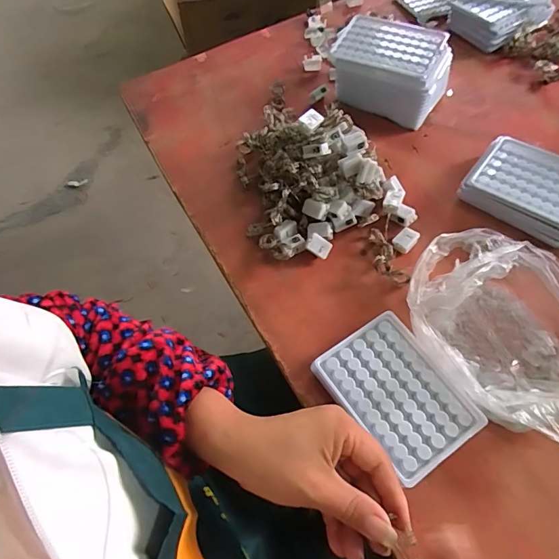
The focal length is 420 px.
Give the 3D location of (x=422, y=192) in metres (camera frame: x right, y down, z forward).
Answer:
(0.175, -0.106, 0.517)

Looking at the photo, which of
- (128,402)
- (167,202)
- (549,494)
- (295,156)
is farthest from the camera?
(167,202)

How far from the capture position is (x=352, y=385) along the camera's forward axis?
386 millimetres

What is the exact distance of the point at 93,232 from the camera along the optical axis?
1.131 m

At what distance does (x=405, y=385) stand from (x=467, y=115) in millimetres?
402

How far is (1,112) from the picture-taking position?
1.361m

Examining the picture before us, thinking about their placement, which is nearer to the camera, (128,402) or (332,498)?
(332,498)

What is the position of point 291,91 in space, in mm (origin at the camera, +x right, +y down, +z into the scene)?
(17, -269, 606)

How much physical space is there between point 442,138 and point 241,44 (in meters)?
0.353

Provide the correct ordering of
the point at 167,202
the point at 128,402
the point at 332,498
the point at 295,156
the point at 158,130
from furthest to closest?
1. the point at 167,202
2. the point at 158,130
3. the point at 295,156
4. the point at 128,402
5. the point at 332,498

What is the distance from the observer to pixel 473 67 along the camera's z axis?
0.636 meters

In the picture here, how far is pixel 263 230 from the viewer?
18.96 inches

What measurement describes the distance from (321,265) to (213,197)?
0.536ft

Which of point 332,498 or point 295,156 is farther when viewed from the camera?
point 295,156

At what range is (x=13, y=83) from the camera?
1375mm

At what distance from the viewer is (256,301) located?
1.481ft

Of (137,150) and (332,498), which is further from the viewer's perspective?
(137,150)

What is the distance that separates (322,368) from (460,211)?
0.269 meters

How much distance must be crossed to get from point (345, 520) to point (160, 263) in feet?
2.989

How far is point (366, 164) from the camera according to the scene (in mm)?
459

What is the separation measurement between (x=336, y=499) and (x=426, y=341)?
0.592ft

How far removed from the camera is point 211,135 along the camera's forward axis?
58.0 centimetres

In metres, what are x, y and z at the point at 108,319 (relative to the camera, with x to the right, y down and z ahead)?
(-0.147, 0.034, 0.366)
